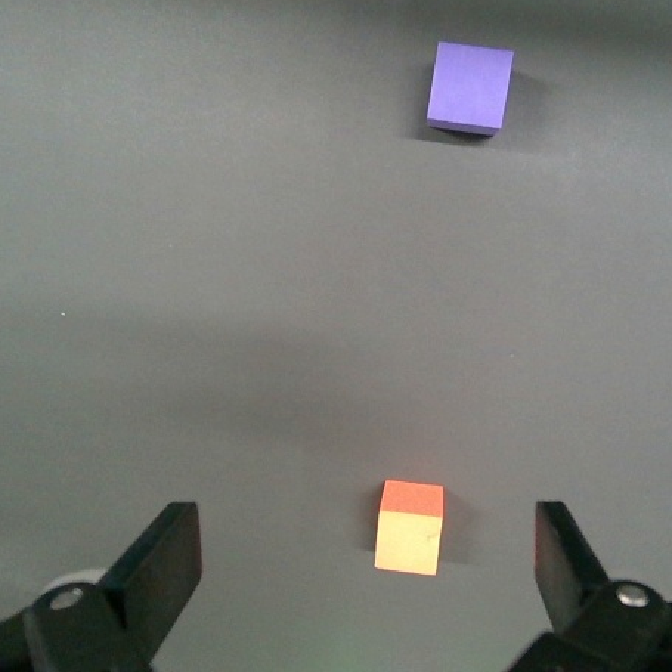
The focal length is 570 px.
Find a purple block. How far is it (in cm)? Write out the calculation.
Pixel: (470, 74)
Edges: (463, 130), (476, 47)
Size in pixels = √((476 - 463)² + (130 - 47)²) = 84 px
True size ≈ 6.4 cm
Depth = focal length × true size / size in pixels = 570 × 6.4 / 84 = 43.4 cm
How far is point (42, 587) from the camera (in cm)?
66.5
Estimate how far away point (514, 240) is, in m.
0.54
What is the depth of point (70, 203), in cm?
57.1
